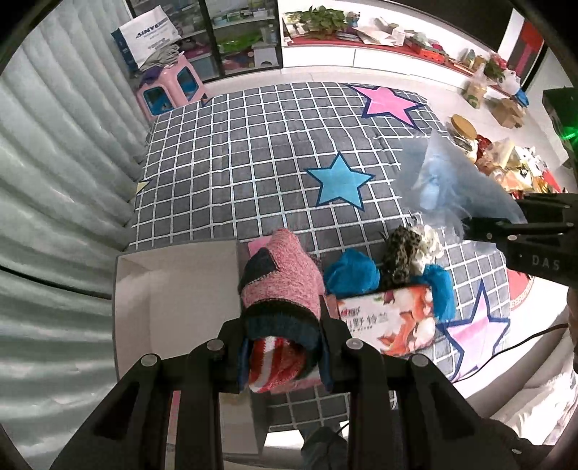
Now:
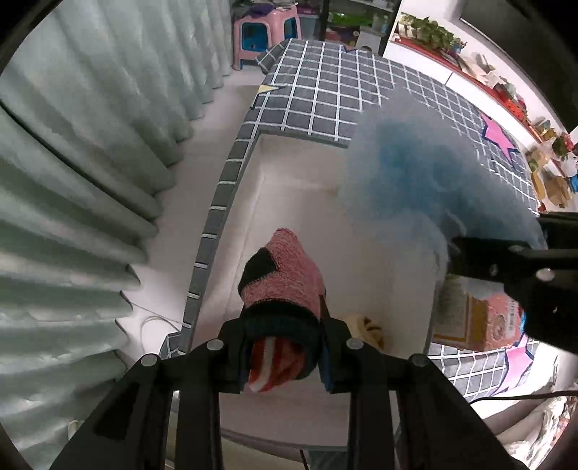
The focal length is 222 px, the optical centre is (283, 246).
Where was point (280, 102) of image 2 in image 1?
[151, 197]
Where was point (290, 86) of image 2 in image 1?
[156, 175]
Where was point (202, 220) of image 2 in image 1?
hidden
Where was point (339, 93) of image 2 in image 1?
[193, 162]
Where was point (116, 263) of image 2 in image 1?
[109, 343]
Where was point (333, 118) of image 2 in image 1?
[188, 194]
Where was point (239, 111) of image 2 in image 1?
hidden
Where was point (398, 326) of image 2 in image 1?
hidden
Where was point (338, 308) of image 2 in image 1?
hidden
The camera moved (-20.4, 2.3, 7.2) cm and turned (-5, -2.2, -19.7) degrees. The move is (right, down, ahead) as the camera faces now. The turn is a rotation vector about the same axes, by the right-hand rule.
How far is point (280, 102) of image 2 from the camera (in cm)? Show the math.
Same point in image 1: (151, 197)
Lens distortion: too large to triangulate
Depth ≈ 32.4 cm
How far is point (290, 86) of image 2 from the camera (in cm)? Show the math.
Same point in image 1: (156, 175)
Lens distortion: too large to triangulate
Depth ≈ 33.6 cm
